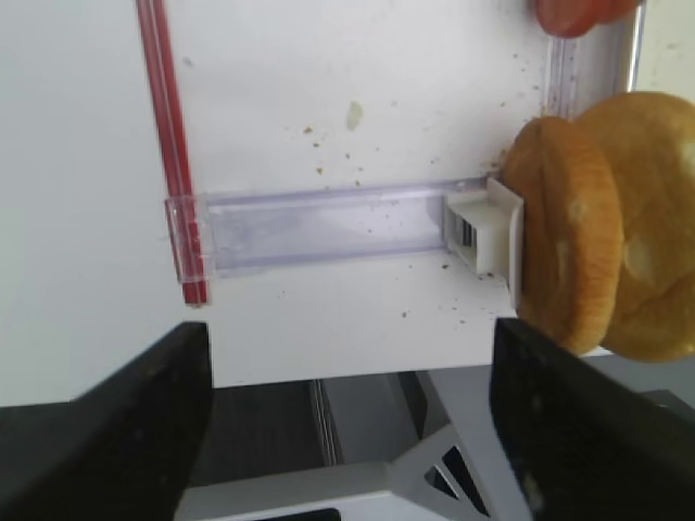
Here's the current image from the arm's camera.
tool tip to the white plastic stop at (484, 232), distance please
(A) 10.1 cm
(B) 2.9 cm
(C) 18.8 cm
(D) 5.4 cm
Answer: A
